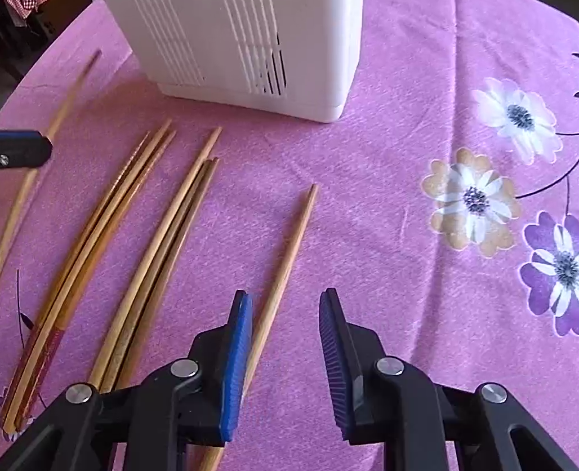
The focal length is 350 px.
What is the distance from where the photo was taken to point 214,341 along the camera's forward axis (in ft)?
0.309

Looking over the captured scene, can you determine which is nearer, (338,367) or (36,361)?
(338,367)

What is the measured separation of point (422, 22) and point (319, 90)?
148mm

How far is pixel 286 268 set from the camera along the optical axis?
166 millimetres

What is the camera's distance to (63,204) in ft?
0.658

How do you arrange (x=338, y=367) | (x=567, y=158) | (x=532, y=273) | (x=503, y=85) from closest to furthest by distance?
(x=338, y=367) → (x=532, y=273) → (x=567, y=158) → (x=503, y=85)

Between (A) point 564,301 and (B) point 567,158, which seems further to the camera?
(B) point 567,158

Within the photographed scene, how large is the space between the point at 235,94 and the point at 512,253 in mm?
186

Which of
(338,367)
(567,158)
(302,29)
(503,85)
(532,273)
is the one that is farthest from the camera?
(503,85)

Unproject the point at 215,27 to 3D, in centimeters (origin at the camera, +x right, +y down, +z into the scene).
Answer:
(-3.6, -10.1, 14.5)

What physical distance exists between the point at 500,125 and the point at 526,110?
0.107 feet

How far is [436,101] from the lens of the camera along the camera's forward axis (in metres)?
0.199

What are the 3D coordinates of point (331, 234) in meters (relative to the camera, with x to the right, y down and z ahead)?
(0.021, -0.001, 0.175)

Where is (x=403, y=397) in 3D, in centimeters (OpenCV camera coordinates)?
(2.6, 3.7, 7.0)

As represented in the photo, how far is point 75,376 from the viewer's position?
159 millimetres

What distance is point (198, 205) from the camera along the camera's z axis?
0.187m

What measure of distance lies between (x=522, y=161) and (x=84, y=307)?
0.915 ft

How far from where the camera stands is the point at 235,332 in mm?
98

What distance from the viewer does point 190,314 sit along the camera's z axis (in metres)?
0.168

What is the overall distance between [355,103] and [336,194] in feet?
0.218

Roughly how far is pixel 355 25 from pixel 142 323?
0.189m

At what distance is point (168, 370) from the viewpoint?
0.254 feet
